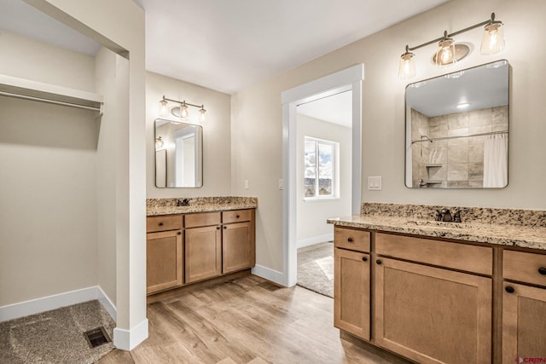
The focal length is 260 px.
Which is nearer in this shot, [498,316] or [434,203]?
[498,316]

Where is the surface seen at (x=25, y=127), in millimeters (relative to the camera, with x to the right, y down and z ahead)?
(-2206, -486, 2346)

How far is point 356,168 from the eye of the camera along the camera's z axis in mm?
2414

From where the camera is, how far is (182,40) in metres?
2.43

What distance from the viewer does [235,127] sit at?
12.4 feet

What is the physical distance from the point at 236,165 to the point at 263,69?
4.45ft

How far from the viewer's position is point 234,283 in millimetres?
3172

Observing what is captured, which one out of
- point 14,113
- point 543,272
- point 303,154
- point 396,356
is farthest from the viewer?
point 303,154

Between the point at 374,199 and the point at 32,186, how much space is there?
3.07 meters

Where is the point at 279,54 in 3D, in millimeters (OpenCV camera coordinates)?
(66, -1317, 2711)

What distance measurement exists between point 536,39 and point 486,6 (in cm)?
39

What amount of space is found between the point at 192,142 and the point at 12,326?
2369 mm

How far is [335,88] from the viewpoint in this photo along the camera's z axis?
2.62m

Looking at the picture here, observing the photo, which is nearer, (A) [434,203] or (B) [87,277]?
(A) [434,203]

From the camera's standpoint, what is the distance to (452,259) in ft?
4.69

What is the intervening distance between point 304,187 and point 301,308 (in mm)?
2830

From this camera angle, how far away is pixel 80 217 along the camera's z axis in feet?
8.67

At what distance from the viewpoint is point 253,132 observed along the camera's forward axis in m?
3.52

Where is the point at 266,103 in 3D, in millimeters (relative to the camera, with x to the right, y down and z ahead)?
(-82, -1004, 3369)

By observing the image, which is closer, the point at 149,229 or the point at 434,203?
the point at 434,203

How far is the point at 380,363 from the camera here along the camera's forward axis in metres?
1.71

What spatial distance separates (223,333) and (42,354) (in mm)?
1229

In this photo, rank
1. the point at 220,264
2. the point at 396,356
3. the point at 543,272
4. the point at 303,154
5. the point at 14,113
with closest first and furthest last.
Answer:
the point at 543,272
the point at 396,356
the point at 14,113
the point at 220,264
the point at 303,154
